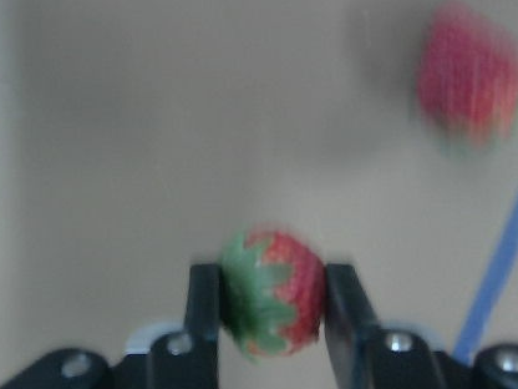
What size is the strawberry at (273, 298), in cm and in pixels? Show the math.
Actual size: about 3.1 cm
Opposite edges: (271, 231), (275, 355)
Size in pixels = sqrt((275 - 271)^2 + (355 - 231)^2) = 124 px
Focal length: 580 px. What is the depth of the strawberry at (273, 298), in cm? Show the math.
Depth = focal length * actual size / size in pixels = 580 * 3.1 / 124 = 14.5 cm
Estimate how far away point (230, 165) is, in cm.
20.9
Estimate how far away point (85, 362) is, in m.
0.107
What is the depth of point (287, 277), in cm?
13.9
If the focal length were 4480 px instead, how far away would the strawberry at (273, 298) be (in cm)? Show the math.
Depth = focal length * actual size / size in pixels = 4480 * 3.1 / 124 = 112.0 cm
